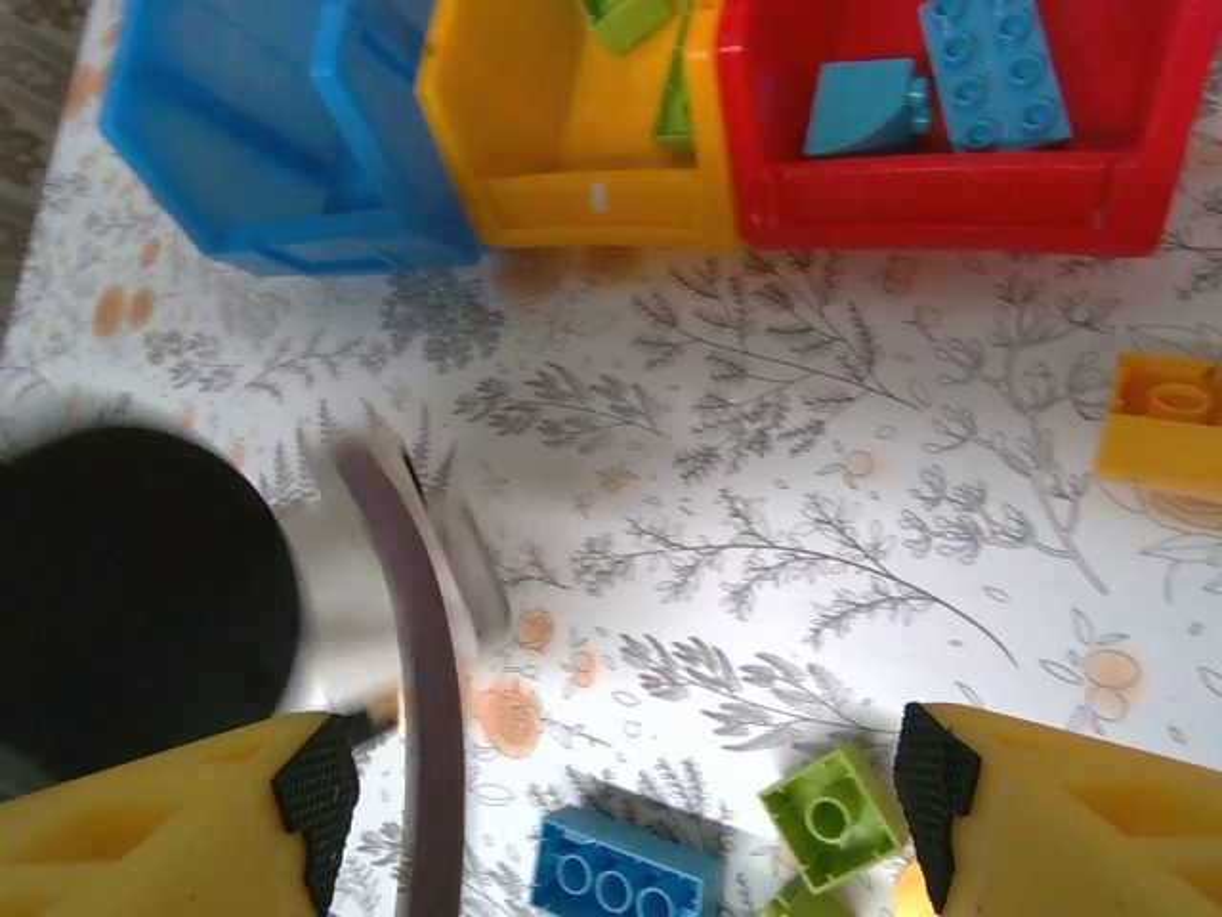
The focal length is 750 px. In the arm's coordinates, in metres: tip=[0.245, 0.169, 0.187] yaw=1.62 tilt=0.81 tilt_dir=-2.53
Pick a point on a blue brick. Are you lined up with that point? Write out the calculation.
Blue brick: at (995, 75)
Where the gripper would land if lowered vertically: (881, 665)
Error right in the picture ≈ 0.056 m
Error up in the picture ≈ 0.180 m
Picture right, in the arm's axes = (cos(yaw), sin(yaw)) = (cos(1.62), sin(1.62)) = (-0.049, 0.999)
Picture up, in the arm's axes = (-sin(yaw), cos(yaw)) = (-0.999, -0.049)
Move = error right × picture right + error up × picture up = 0.056 × (-0.049, 0.999) + 0.180 × (-0.999, -0.049) = (-0.183, 0.047) m
New position = tip + move = (0.245, 0.169) + (-0.183, 0.047) = (0.062, 0.216) m
Distance to move = √((-0.183)² + 0.047²) = 0.189 m
Lined up (within 0.02 m)? 0.189 ≥ 0.02, so no
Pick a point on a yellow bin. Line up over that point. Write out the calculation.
Yellow bin: at (541, 119)
Where the gripper would land if lowered vertically: (881, 665)
Error right in the picture ≈ -0.117 m
Error up in the picture ≈ 0.230 m
Picture right, in the arm's axes = (cos(yaw), sin(yaw)) = (cos(1.62), sin(1.62)) = (-0.049, 0.999)
Picture up, in the arm's axes = (-sin(yaw), cos(yaw)) = (-0.999, -0.049)
Move = error right × picture right + error up × picture up = -0.117 × (-0.049, 0.999) + 0.230 × (-0.999, -0.049) = (-0.224, -0.128) m
New position = tip + move = (0.245, 0.169) + (-0.224, -0.128) = (0.021, 0.041) m
Distance to move = √((-0.224)² + (-0.128)²) = 0.258 m
Lined up to begin with (within 0.02 m)? 0.258 ≥ 0.02, so no
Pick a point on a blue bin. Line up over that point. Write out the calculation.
Blue bin: at (264, 115)
Where the gripper would land if lowered vertically: (881, 665)
Error right in the picture ≈ -0.267 m
Error up in the picture ≈ 0.269 m
Picture right, in the arm's axes = (cos(yaw), sin(yaw)) = (cos(1.62), sin(1.62)) = (-0.049, 0.999)
Picture up, in the arm's axes = (-sin(yaw), cos(yaw)) = (-0.999, -0.049)
Move = error right × picture right + error up × picture up = -0.267 × (-0.049, 0.999) + 0.269 × (-0.999, -0.049) = (-0.256, -0.280) m
New position = tip + move = (0.245, 0.169) + (-0.256, -0.280) = (-0.011, -0.111) m
Distance to move = √((-0.256)² + (-0.280)²) = 0.379 m
Lined up to begin with (within 0.02 m)? 0.379 ≥ 0.02, so no
